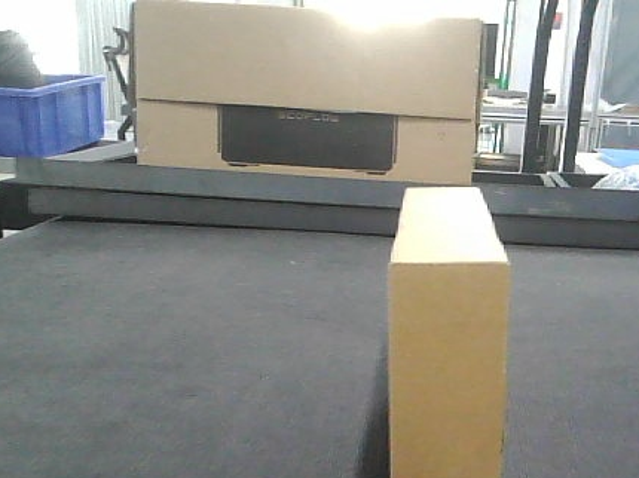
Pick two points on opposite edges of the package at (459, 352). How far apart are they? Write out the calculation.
Actual size ≈ 5.0 cm
Edge pixels: (388, 352), (507, 352)
Size in pixels = 507 - 388 = 119 px
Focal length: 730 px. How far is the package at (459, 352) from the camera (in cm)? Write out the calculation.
Depth = focal length × actual size / size in pixels = 730 × 5.0 / 119 = 30.7 cm
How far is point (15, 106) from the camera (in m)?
1.669
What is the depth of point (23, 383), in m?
0.527
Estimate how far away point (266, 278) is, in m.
0.808
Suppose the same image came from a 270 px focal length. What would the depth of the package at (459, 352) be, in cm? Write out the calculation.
Depth = focal length × actual size / size in pixels = 270 × 5.0 / 119 = 11.3 cm
